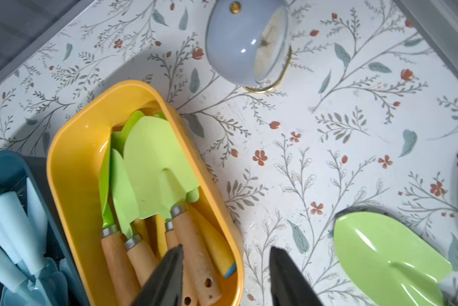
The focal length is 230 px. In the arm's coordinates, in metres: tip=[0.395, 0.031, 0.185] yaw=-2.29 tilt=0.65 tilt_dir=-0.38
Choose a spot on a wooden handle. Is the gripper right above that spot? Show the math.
Wooden handle: pixel (196, 255)
Spot straight below the gripper: (267, 201)
Offset right in the image ≈ -0.062 m
Offset up in the image ≈ -0.042 m
Image right, in the arm's axes = (cos(yaw), sin(yaw)) = (cos(-2.29), sin(-2.29)) = (-0.659, -0.752)
Image up, in the arm's axes = (-sin(yaw), cos(yaw)) = (0.752, -0.659)
Move = offset right × image right + offset up × image up = -0.062 × (-0.659, -0.752) + (-0.042) × (0.752, -0.659) = (0.009, 0.074) m
Goal = tip + move = (0.395, 0.031) + (0.009, 0.074) = (0.404, 0.105) m
Length of the move = √(0.009² + 0.074²) = 0.075 m
Lined up (within 0.02 m)? 0.075 ≥ 0.02, so no
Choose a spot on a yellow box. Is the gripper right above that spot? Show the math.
Yellow box: pixel (76, 150)
Spot straight below the gripper: (267, 201)
Offset right in the image ≈ -0.226 m
Offset up in the image ≈ 0.052 m
Image right, in the arm's axes = (cos(yaw), sin(yaw)) = (cos(-2.29), sin(-2.29)) = (-0.659, -0.752)
Image up, in the arm's axes = (-sin(yaw), cos(yaw)) = (0.752, -0.659)
Move = offset right × image right + offset up × image up = -0.226 × (-0.659, -0.752) + 0.052 × (0.752, -0.659) = (0.188, 0.136) m
Goal = tip + move = (0.395, 0.031) + (0.188, 0.136) = (0.583, 0.167) m
Length of the move = √(0.188² + 0.136²) = 0.232 m
Lined up (within 0.02 m)? 0.232 ≥ 0.02, so no
